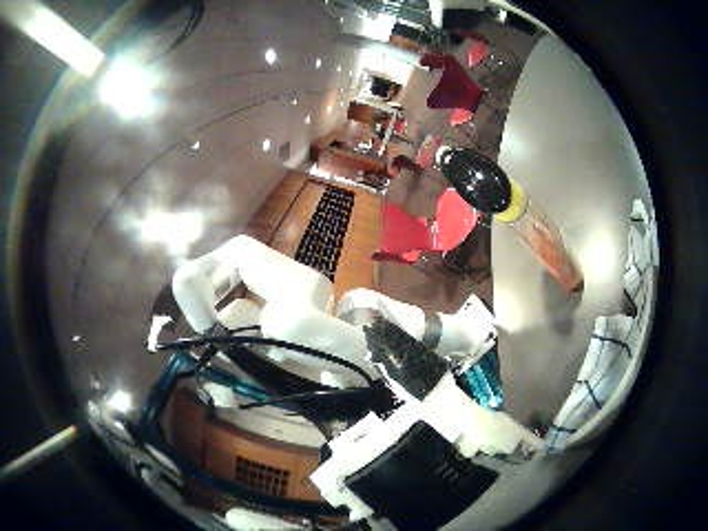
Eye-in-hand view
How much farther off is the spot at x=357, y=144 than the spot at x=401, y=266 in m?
2.52
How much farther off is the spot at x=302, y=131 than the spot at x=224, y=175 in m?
1.54
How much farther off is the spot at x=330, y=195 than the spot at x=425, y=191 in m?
1.95
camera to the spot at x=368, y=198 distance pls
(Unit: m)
4.46
